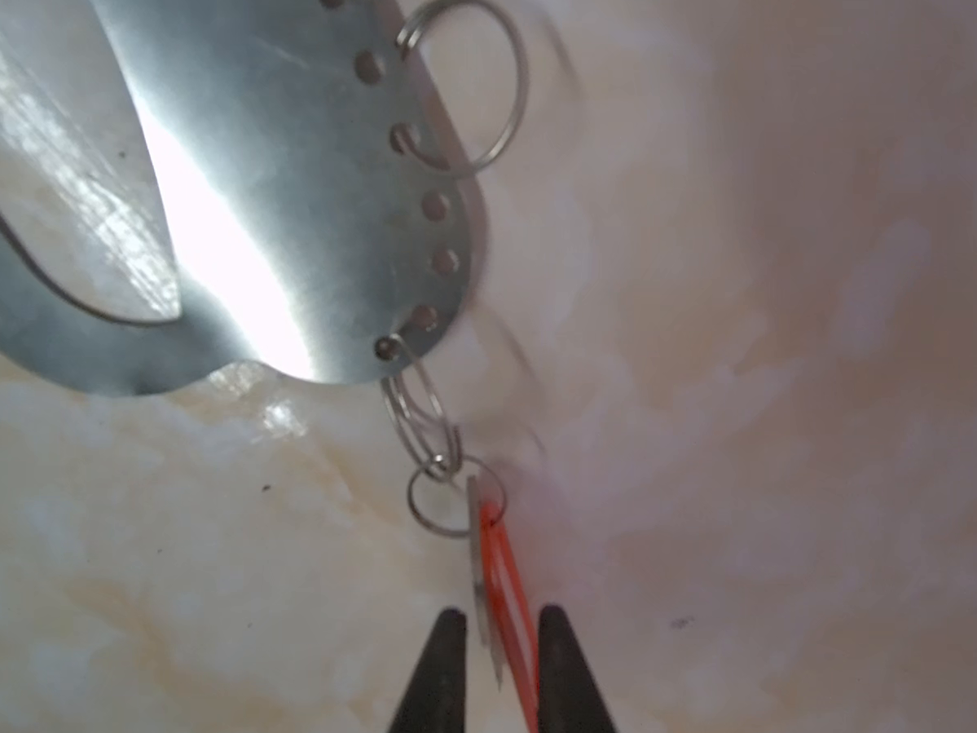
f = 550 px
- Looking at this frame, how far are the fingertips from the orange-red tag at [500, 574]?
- 0.022m
